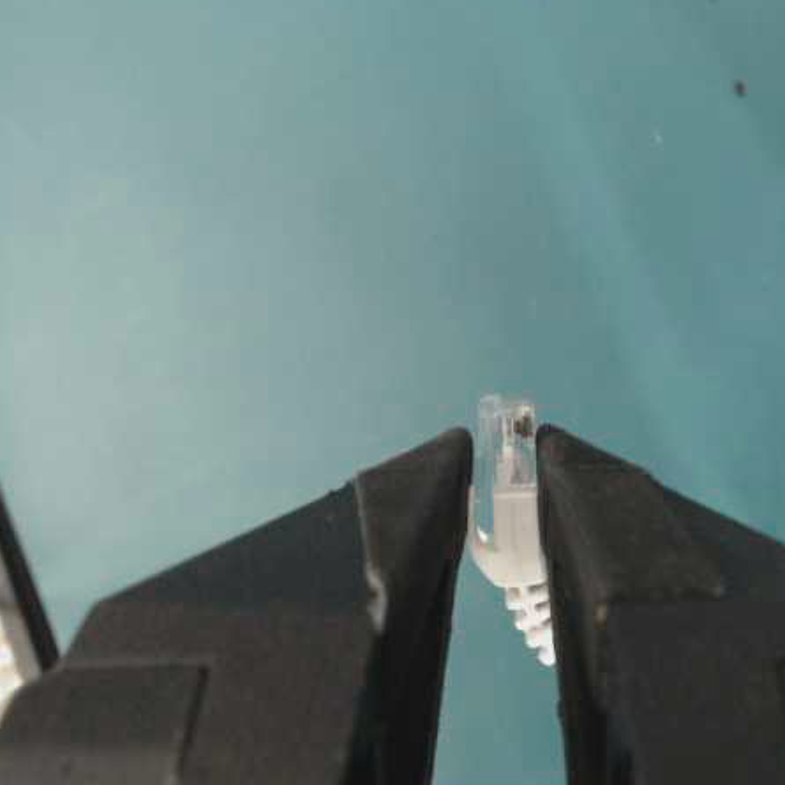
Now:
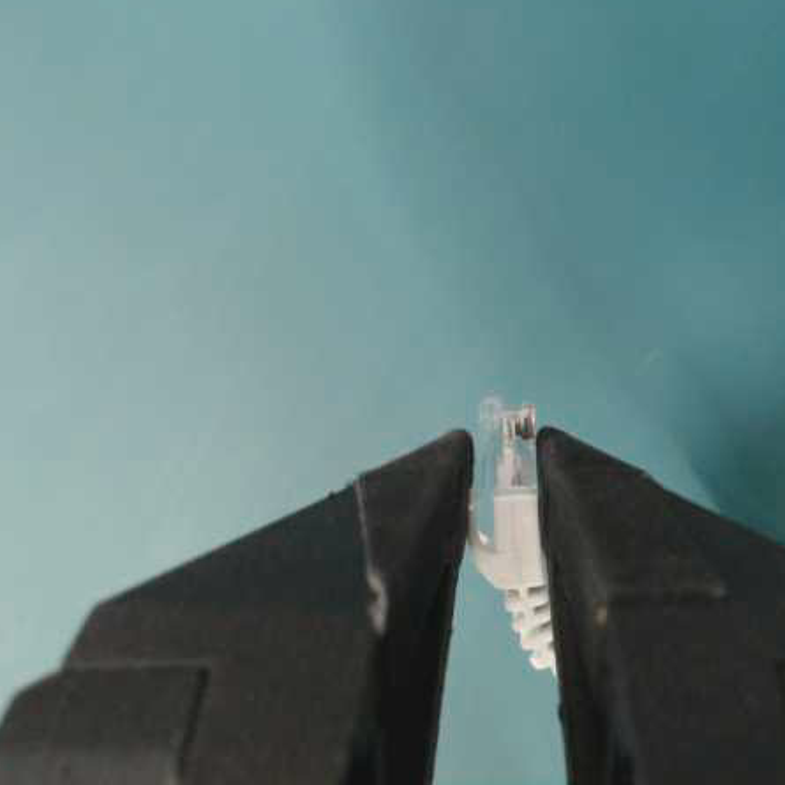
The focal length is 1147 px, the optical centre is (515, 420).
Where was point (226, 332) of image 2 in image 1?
out of view
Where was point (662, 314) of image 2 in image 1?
out of view
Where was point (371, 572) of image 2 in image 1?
on the gripper
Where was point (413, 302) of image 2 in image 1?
out of view
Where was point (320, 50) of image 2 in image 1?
out of view
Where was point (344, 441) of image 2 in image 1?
out of view
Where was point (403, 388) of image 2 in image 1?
out of view
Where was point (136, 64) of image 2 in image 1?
out of view
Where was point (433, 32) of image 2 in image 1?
out of view
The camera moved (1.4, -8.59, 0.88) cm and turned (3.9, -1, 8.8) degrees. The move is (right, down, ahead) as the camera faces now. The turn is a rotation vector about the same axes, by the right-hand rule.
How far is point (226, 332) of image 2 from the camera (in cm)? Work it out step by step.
Match in image 1: out of view, so can't triangulate
Depth ≈ 23.1 cm
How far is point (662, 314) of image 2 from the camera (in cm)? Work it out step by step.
Match in image 1: out of view, so can't triangulate
Depth ≈ 21.1 cm
